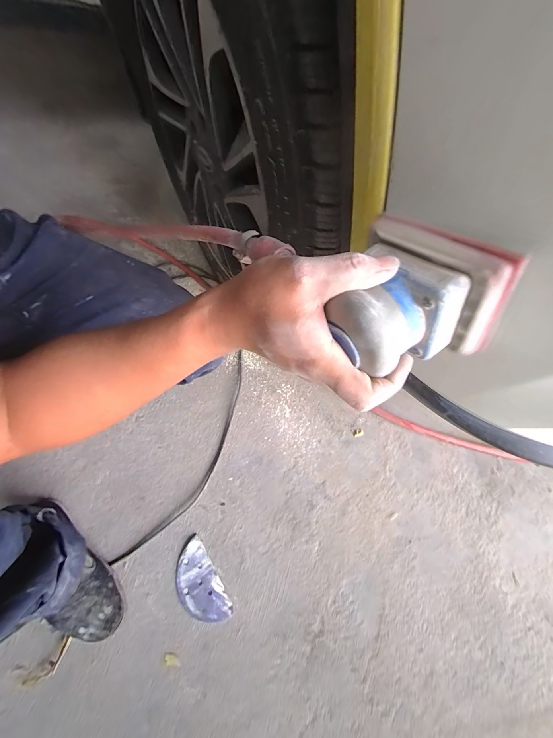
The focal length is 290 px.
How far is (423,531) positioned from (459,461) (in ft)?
0.560

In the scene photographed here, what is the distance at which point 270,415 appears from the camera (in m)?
0.661

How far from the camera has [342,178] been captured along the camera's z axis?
29.0 cm

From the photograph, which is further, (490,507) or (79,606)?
(490,507)

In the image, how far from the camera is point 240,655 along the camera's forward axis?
0.486 meters

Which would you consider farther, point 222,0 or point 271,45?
point 222,0

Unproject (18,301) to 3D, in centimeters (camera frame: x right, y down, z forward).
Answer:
(-32.1, -8.3, 35.5)

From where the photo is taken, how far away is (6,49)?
100.8 cm

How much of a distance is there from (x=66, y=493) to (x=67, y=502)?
0.016 meters

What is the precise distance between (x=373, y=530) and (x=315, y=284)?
1.915 ft

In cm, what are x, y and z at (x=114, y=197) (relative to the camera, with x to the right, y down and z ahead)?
(-52.0, -54.9, 91.5)

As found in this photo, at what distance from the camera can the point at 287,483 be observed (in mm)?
605

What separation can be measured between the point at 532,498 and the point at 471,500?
5.30 inches

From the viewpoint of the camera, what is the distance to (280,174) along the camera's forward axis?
0.302 metres

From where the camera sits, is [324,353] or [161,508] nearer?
[324,353]

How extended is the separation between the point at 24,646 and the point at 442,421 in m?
0.908

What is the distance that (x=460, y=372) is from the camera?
0.834 ft

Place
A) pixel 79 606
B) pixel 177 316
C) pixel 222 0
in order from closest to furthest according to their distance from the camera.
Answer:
1. pixel 177 316
2. pixel 222 0
3. pixel 79 606

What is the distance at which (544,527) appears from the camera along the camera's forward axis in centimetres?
58.9

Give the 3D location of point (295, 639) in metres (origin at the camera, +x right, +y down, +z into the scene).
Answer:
(0.033, 0.475, 0.501)

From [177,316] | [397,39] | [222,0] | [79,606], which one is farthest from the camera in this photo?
[79,606]

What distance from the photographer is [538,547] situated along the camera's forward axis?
57.2cm

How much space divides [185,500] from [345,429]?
0.374m
